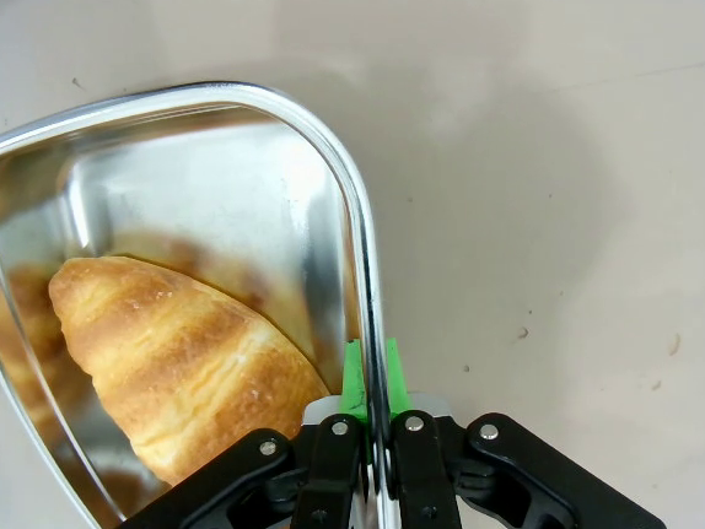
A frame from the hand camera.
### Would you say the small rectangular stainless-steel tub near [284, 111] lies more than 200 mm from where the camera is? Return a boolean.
false

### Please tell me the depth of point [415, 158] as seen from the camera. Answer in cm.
About 13.3 cm from the camera.

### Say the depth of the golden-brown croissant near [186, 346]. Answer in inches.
About 4.9 in.

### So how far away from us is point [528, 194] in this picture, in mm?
Approximately 135 mm.

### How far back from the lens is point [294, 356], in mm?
141 mm.

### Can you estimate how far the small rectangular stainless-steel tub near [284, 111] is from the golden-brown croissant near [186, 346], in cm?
Just about 7.3 cm.

